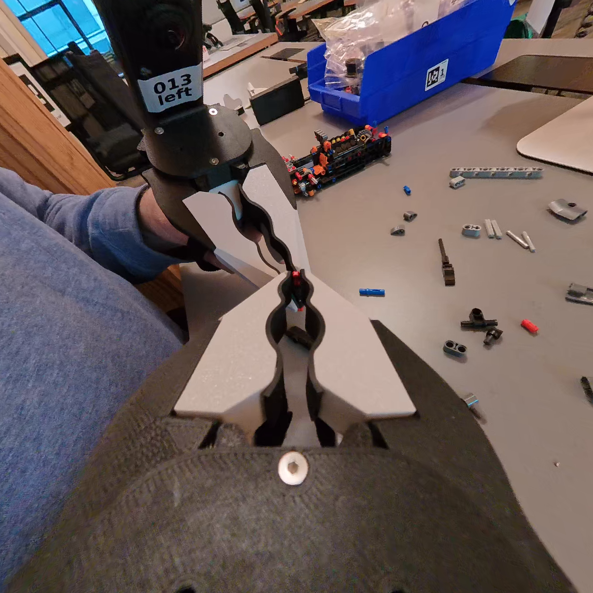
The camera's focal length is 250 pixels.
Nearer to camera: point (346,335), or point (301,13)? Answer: point (346,335)
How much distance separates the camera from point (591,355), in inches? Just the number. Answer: 6.5
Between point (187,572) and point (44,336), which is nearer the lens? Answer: point (187,572)
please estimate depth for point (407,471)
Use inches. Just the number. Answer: 1.9
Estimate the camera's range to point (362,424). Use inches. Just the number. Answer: 2.4
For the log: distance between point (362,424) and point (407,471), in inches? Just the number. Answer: 0.5
